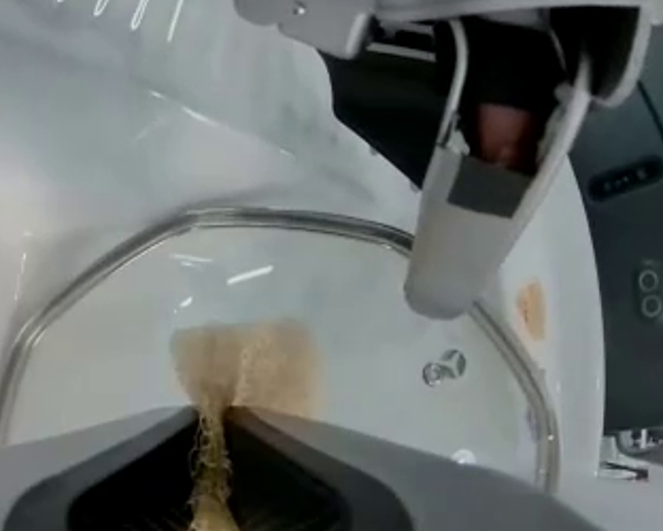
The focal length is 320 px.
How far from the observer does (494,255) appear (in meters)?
0.102

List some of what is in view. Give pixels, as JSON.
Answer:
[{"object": "glass pot lid", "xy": [351, 330]}]

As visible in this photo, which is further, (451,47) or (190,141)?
(190,141)

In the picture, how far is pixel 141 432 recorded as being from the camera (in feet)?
0.252

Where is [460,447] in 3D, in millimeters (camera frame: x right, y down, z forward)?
(77, 100, 174)

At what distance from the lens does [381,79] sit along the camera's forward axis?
0.108 m

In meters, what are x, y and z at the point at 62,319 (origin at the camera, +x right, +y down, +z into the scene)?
(-0.154, 0.035, 0.142)

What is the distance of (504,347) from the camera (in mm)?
178

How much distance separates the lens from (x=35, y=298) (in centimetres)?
13.0

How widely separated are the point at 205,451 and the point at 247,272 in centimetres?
14.4

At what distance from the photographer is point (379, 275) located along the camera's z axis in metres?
0.232

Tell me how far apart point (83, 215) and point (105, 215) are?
0.013 metres

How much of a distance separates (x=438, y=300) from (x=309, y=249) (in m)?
0.127

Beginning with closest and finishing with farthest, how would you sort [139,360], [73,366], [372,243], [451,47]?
[451,47]
[73,366]
[139,360]
[372,243]

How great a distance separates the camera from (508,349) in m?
0.178

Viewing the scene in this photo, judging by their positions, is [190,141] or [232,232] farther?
[232,232]

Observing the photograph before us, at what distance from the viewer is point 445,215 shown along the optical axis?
0.336 ft

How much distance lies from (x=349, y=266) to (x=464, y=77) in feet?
0.540
